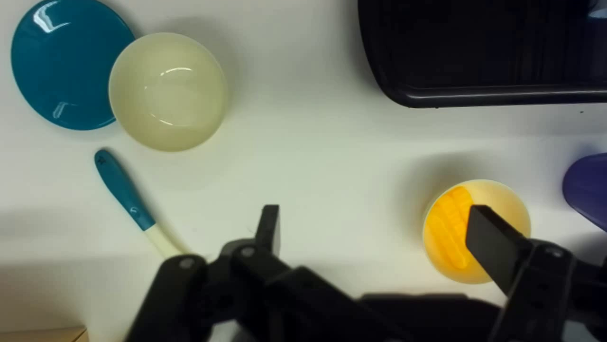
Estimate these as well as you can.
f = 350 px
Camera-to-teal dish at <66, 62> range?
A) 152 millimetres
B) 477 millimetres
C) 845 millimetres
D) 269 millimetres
D
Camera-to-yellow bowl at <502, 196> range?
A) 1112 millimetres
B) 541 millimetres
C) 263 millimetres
C
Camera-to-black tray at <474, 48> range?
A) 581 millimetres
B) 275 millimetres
B
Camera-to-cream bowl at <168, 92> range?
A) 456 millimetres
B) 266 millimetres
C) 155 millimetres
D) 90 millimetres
B
